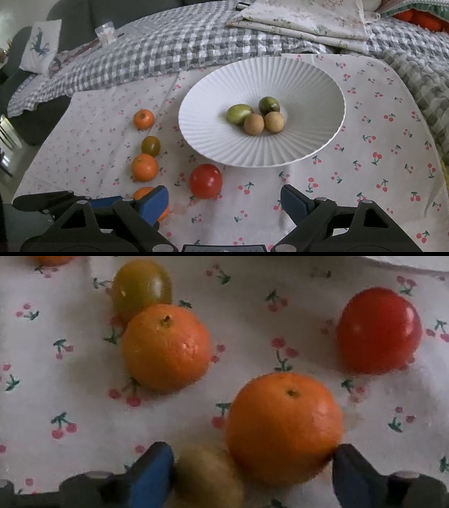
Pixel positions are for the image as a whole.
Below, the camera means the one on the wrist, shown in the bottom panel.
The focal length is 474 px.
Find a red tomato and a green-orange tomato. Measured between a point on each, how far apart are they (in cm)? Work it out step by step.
Red tomato: at (379, 330), depth ≈ 19.8 cm
Green-orange tomato: at (141, 289), depth ≈ 21.0 cm
Gap in the image plane ≈ 10.7 cm
Depth gap = 21.0 - 19.8 = 1.2 cm
Total distance = √(gap in the image plane² + depth gap²) = √(10.7² + 1.2²) = 10.8 cm
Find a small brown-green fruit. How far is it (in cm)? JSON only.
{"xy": [208, 484], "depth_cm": 15.1}
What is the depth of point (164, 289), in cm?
21.6
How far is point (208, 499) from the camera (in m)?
0.150
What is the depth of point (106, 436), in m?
0.181
